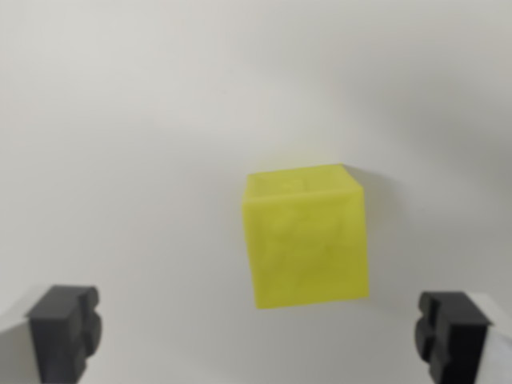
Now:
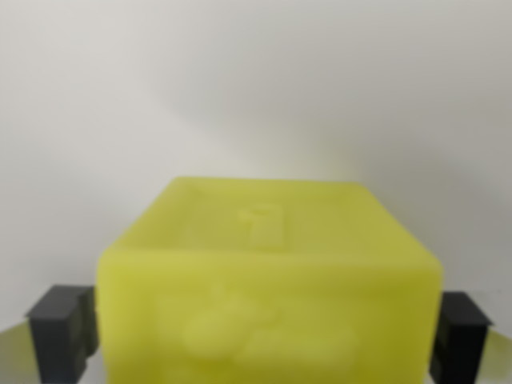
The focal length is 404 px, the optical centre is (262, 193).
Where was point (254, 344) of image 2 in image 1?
[302, 227]
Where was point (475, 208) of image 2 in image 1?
[400, 166]
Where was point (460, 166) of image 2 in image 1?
[389, 147]
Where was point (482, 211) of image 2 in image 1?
[404, 167]
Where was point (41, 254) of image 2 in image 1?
[187, 222]
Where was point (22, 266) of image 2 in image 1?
[177, 229]
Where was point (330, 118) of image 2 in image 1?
[321, 133]
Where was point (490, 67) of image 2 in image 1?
[393, 98]
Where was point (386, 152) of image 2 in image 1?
[351, 145]
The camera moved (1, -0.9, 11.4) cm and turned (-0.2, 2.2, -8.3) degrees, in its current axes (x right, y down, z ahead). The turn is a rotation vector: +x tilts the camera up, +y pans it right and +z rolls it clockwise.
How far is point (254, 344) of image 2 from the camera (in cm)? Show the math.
Same point in image 1: (302, 227)
Lens distortion: small
Corrected for the turn = (302, 227) rotated by (0.2, -2.2, 8.3) degrees = (281, 230)
Disparity in y = 230 - 344 = -114 px
Pixels from centre = 230 - 193 = 37 px
Depth = (focal length · move down - pixels from centre · move ahead) / disparity = (404 · (-0.9) - 37 · 11.4) / (-114) = (-363.6 - 421.8) / (-114) = -785.4 / (-114) = 6.9 cm
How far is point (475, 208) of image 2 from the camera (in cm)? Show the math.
Same point in image 1: (400, 166)
Lens distortion: small
Corrected for the turn = (400, 166) rotated by (0.2, -2.2, 8.3) degrees = (385, 184)
Disparity in x = 385 - 475 = -90 px
Pixels from centre = 385 - 262 = 123 px
Depth = (focal length · move right - pixels from centre · move ahead) / disparity = (404 · 1 - 123 · 11.4) / (-90) = (404 - 1402.2) / (-90) = -998.2 / (-90) = 11.1 cm
